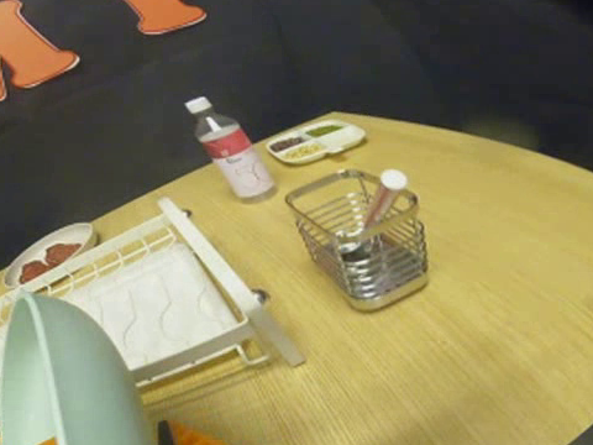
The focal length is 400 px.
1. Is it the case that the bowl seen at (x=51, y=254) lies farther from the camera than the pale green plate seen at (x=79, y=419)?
yep
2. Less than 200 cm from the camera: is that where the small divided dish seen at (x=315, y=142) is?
yep
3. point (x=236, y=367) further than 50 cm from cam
nope
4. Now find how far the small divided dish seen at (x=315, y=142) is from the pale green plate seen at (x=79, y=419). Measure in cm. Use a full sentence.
The distance separating the pale green plate seen at (x=79, y=419) and the small divided dish seen at (x=315, y=142) is roughly 63.1 cm.
